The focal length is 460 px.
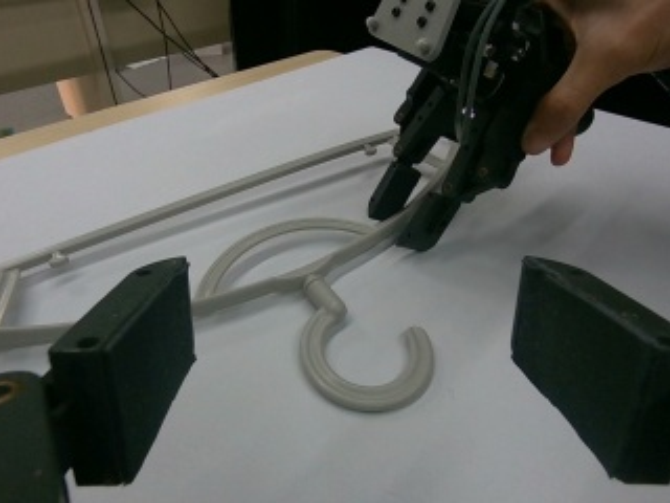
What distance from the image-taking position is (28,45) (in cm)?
133.3

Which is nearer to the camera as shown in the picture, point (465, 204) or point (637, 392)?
point (637, 392)

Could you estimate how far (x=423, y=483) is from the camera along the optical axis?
0.180 metres

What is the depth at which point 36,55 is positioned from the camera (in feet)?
4.468

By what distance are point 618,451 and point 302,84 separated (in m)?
0.497

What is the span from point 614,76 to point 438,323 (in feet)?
0.490

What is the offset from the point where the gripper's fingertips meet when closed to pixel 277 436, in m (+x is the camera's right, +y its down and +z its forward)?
(-0.030, 0.071, 0.078)

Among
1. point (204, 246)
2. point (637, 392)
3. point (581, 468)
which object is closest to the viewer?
point (637, 392)

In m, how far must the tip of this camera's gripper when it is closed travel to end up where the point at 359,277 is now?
0.157

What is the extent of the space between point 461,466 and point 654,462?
0.127 meters

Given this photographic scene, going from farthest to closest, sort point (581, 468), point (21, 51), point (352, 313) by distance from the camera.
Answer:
point (21, 51) → point (352, 313) → point (581, 468)

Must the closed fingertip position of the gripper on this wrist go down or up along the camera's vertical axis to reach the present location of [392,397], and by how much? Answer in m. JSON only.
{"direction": "down", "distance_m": 0.058}

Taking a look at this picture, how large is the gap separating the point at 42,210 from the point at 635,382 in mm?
355

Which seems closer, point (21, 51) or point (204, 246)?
point (204, 246)

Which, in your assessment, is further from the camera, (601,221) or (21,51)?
(21,51)

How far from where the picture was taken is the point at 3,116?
6.322ft

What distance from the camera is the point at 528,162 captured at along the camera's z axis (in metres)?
0.387

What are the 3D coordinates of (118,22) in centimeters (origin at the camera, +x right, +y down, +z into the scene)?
(-71.4, -75.4, 146.0)

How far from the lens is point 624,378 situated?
0.070 metres

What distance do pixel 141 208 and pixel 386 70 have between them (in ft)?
1.196

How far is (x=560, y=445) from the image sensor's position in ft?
0.638

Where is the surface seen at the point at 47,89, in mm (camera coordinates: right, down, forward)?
(-1405, -791, 2149)

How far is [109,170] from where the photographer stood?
0.358m

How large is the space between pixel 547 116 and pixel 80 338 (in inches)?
9.01

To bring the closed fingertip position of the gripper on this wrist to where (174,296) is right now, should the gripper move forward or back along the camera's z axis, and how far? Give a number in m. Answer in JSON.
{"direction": "back", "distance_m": 0.024}

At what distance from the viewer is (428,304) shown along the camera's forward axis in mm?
255

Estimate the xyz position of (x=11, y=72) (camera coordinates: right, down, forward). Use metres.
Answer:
(-0.987, -0.546, 1.338)
